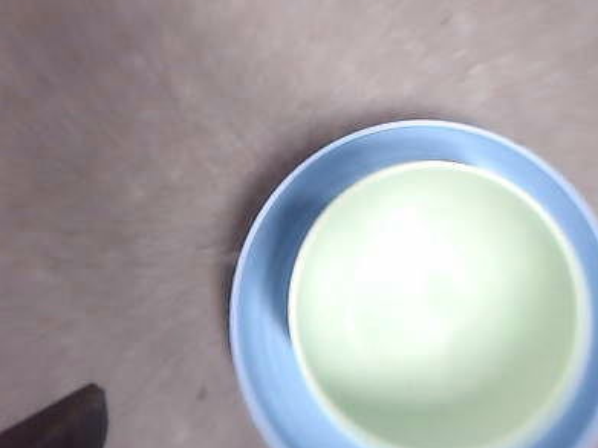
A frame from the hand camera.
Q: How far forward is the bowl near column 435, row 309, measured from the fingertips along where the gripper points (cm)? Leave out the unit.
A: 22.0
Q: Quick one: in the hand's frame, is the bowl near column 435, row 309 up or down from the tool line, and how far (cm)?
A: down: 9.3
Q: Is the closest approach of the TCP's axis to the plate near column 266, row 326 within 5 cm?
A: No.
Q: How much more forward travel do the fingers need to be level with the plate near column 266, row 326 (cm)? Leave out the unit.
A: 20.0
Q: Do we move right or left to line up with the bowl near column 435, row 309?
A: right
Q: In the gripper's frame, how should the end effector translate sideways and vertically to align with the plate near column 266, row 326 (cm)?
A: left: 5.0; down: 9.2
